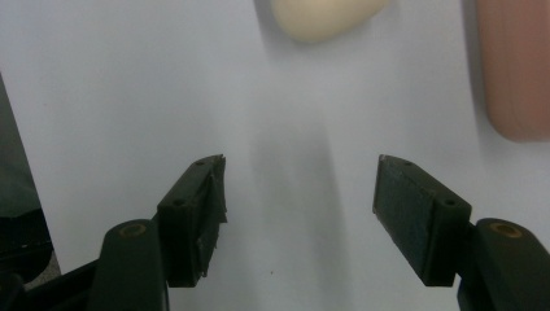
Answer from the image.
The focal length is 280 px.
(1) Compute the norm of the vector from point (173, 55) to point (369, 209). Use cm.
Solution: around 12 cm
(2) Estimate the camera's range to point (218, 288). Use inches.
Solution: around 6 in
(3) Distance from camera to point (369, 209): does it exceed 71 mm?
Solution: yes
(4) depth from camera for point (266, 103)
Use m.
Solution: around 0.13 m
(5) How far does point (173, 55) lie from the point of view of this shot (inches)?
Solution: around 5 in
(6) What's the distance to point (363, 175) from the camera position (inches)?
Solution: around 6 in
